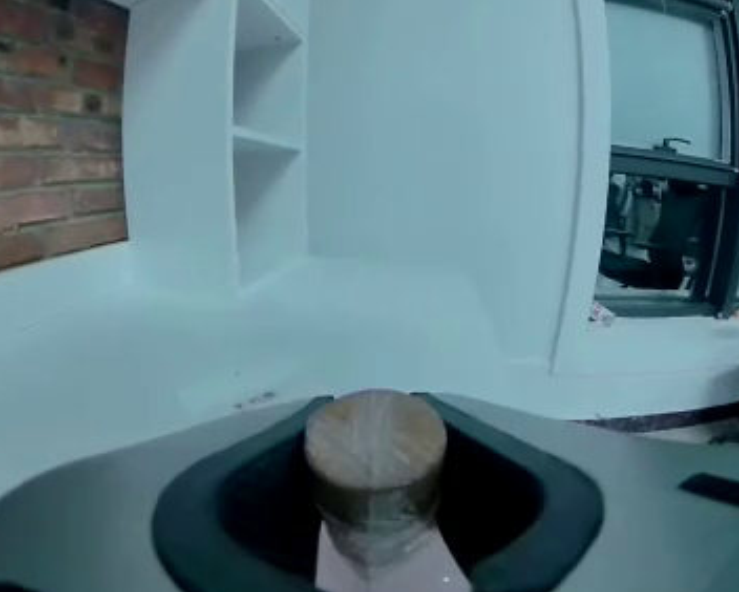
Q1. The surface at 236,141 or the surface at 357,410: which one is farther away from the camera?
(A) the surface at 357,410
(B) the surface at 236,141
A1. (B) the surface at 236,141

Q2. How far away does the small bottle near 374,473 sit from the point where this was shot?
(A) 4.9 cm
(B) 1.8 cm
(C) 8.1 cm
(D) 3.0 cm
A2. (C) 8.1 cm

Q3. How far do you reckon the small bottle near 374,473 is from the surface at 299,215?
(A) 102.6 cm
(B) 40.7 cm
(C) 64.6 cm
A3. (C) 64.6 cm

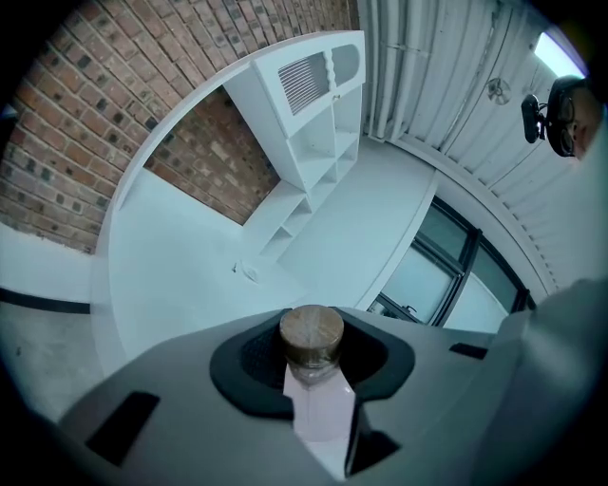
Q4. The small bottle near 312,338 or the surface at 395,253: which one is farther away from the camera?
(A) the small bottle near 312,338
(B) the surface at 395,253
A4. (B) the surface at 395,253

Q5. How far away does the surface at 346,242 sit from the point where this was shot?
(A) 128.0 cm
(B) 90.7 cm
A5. (A) 128.0 cm

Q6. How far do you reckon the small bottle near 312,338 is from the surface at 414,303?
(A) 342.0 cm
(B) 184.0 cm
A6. (B) 184.0 cm

